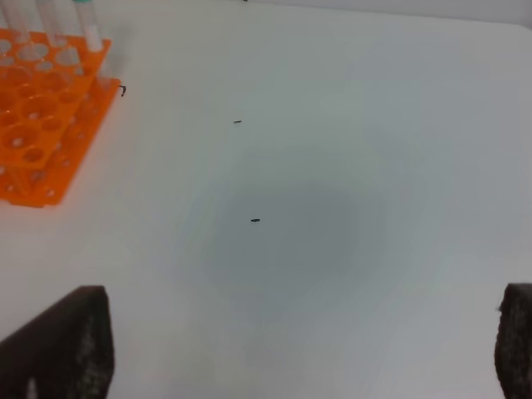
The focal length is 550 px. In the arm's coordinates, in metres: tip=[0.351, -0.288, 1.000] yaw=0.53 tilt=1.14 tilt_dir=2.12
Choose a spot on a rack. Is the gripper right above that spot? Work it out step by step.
Rack: at (39, 137)
Where the gripper would land: below the image
Offset right in the image ≈ -0.201 m
Offset up in the image ≈ 0.276 m
Image right, in the arm's axes = (cos(yaw), sin(yaw)) = (cos(0.53), sin(0.53)) = (0.863, 0.506)
Image up, in the arm's axes = (-sin(yaw), cos(yaw)) = (-0.506, 0.863)
Move = offset right × image right + offset up × image up = -0.201 × (0.863, 0.506) + 0.276 × (-0.506, 0.863) = (-0.313, 0.136) m
Target = tip + move = (0.351, -0.288) + (-0.313, 0.136) = (0.038, -0.152) m
Length of the move = √((-0.313)² + 0.136²) = 0.341 m
Lined up (within 0.02 m)? 0.341 ≥ 0.02, so no
